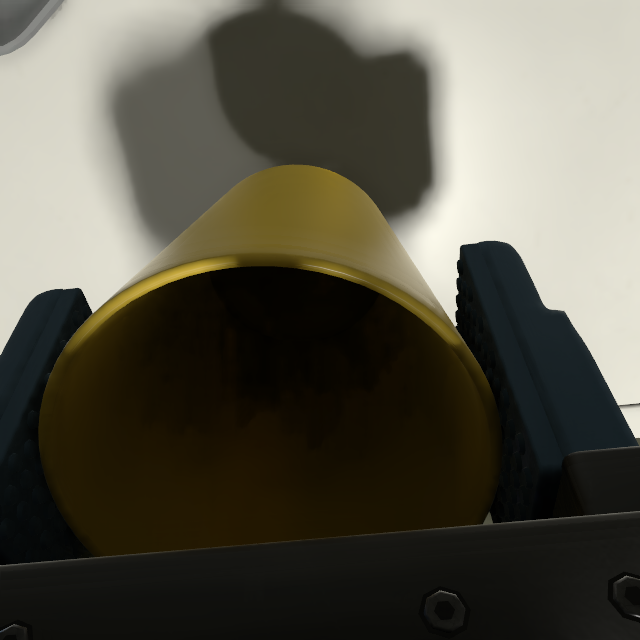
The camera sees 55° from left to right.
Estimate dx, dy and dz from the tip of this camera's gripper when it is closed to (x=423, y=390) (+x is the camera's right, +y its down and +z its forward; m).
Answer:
(0.031, 0.012, 0.005)

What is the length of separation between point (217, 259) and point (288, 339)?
0.376 ft

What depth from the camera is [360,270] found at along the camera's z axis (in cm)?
8.4

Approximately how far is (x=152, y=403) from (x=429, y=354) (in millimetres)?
62

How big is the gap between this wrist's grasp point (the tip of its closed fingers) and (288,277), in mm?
58

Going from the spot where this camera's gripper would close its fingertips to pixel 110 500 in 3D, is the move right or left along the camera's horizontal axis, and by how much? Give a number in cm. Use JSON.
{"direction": "left", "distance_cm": 3.1}

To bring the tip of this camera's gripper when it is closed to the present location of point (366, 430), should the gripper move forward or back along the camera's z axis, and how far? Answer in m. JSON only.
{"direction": "forward", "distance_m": 0.019}

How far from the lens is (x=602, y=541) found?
0.062 m

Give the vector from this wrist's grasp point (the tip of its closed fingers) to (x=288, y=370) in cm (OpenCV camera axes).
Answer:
(-0.1, 1.2, 5.1)

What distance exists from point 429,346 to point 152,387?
63 millimetres

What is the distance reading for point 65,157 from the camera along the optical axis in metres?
0.217

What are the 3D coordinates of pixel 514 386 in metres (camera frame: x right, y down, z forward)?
(0.028, 0.010, 0.088)

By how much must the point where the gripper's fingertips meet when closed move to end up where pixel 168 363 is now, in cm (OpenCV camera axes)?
(-2.9, 0.7, 1.7)

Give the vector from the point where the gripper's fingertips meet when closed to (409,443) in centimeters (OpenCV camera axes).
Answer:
(2.8, 2.4, 0.3)

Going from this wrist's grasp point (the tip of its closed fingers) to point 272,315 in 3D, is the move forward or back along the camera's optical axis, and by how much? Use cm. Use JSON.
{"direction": "forward", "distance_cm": 6.1}

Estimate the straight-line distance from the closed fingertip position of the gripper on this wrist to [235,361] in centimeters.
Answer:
4.9

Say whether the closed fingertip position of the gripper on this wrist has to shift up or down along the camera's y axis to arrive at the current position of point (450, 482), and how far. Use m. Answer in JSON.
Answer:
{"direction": "down", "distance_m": 0.027}

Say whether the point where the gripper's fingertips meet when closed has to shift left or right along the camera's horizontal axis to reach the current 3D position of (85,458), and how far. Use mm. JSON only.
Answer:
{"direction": "left", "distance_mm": 34}

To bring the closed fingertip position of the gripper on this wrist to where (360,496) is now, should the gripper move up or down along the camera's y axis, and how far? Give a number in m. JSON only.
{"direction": "down", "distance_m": 0.035}

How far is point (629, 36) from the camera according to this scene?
19.8 centimetres
